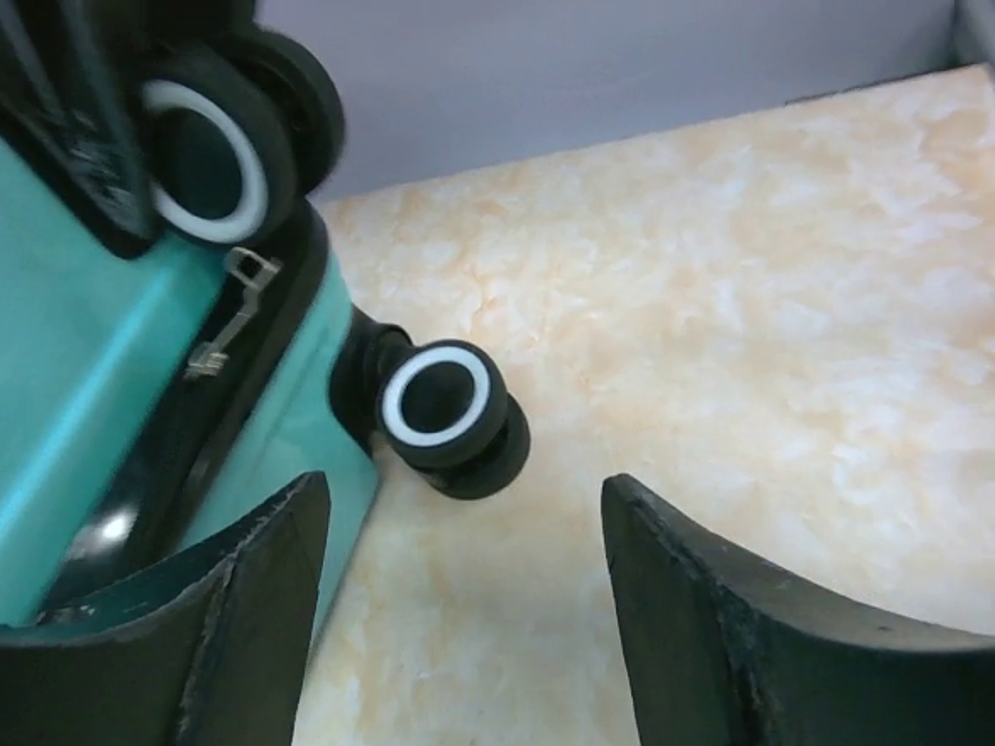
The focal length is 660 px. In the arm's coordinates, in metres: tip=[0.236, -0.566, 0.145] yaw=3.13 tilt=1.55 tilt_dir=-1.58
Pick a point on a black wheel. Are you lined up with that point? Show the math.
Black wheel: at (445, 408)
Spot straight below the gripper: (591, 652)
Error right in the picture ≈ -0.036 m
Error up in the picture ≈ 0.084 m
Picture right, in the arm's axes = (cos(yaw), sin(yaw)) = (cos(3.13), sin(3.13)) = (-1.000, 0.012)
Picture up, in the arm's axes = (-sin(yaw), cos(yaw)) = (-0.012, -1.000)
Move = error right × picture right + error up × picture up = -0.036 × (-1.000, 0.012) + 0.084 × (-0.012, -1.000) = (0.035, -0.084) m
Goal = tip + move = (0.236, -0.566) + (0.035, -0.084) = (0.271, -0.650) m
Distance to move = √(0.035² + (-0.084)²) = 0.091 m
Lined up (within 0.02 m)? 0.091 ≥ 0.02, so no
